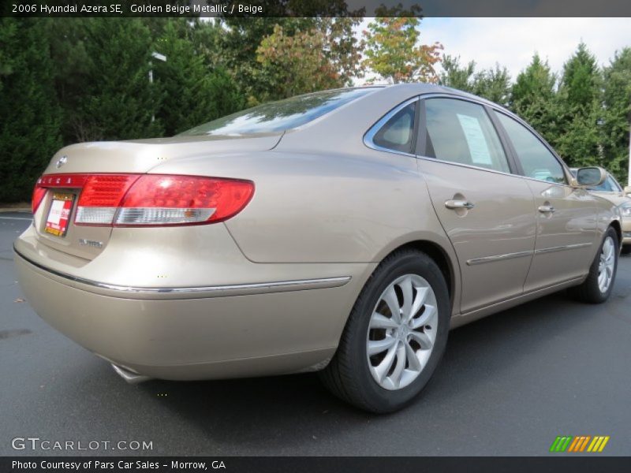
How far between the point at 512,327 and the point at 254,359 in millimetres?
2532

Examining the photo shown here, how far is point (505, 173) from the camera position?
3.12 meters

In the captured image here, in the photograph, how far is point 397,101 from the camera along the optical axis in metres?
2.62

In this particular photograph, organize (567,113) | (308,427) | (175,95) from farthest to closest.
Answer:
(567,113) > (175,95) > (308,427)

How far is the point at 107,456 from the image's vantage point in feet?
6.58

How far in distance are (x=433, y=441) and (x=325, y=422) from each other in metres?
0.48

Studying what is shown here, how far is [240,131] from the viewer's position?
2496 millimetres

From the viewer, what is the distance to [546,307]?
4.36 metres

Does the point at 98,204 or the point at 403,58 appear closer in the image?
the point at 98,204

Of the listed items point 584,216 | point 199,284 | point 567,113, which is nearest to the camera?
point 199,284

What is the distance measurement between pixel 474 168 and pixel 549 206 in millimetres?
902

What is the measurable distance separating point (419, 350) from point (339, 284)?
0.75 metres

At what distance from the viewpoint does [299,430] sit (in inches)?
86.8

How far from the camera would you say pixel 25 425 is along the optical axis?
222 centimetres

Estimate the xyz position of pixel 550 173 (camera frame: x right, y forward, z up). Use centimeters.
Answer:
(176, 377, 47)

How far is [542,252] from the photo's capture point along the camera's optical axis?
335cm

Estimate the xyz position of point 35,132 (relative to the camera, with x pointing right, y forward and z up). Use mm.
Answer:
(-7550, 13609, 2801)

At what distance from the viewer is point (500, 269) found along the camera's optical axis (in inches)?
116

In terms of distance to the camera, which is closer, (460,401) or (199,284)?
(199,284)

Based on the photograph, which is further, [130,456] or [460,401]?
[460,401]

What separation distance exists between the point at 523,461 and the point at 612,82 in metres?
24.6

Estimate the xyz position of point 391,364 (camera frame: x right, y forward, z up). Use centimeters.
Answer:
(36, 235, -60)

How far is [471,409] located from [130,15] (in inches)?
696
